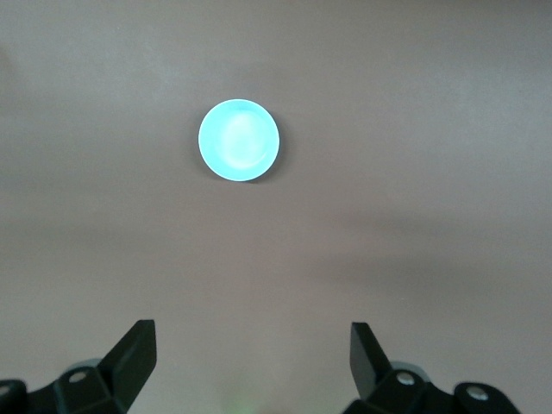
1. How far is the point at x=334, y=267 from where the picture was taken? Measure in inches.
22.9 in
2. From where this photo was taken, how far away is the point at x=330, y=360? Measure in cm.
62.2 cm
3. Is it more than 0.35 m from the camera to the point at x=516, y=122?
Yes
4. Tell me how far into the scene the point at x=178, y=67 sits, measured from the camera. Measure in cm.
51.5 cm
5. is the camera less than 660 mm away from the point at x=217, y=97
Yes
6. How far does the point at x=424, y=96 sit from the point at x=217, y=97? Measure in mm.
325 mm
